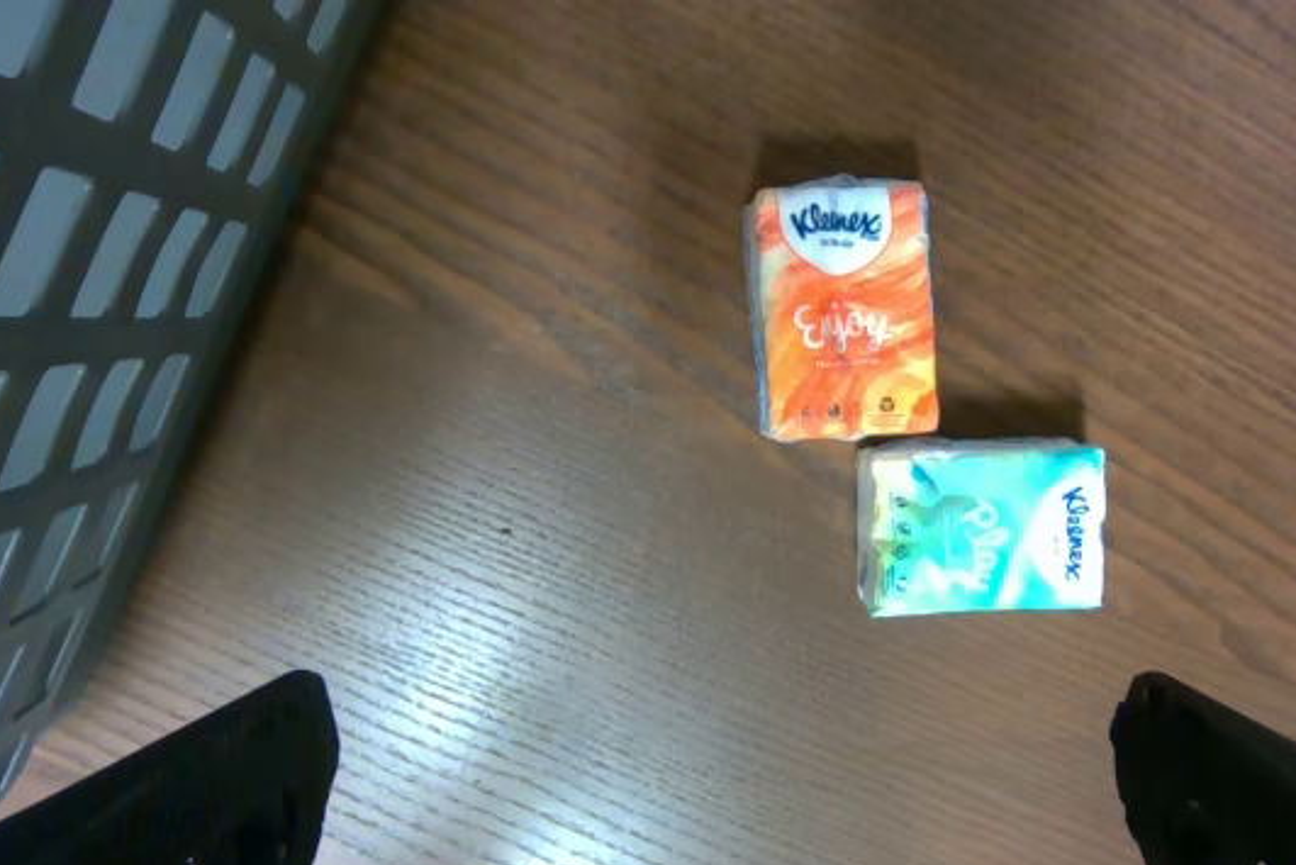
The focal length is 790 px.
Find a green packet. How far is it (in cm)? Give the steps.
Location: (980, 510)
Edge pixels: (861, 527), (1099, 527)
Apparent size = 1099 - 861 = 238 px
True size ≈ 7.3 cm
Depth = focal length * true size / apparent size = 790 * 7.3 / 238 = 24.2 cm
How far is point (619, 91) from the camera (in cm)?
24.7
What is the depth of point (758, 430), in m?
0.26
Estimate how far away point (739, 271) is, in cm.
25.6
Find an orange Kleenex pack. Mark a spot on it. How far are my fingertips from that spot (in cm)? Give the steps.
Where the fingertips would meet: pixel (709, 721), depth ≈ 9.5 cm
Orange Kleenex pack: pixel (839, 230), depth ≈ 23.0 cm
Ahead = object depth - fingertip depth = 23.0 - 9.5 = 13.5 cm
Right of the fingertips ≈ 3.6 cm
Down from the fingertips ≈ -9.5 cm
Distance = sqrt(ahead^2 + right^2 + down^2) = sqrt(13.5^2 + 3.6^2 + (-9.5)^2) = 16.9 cm
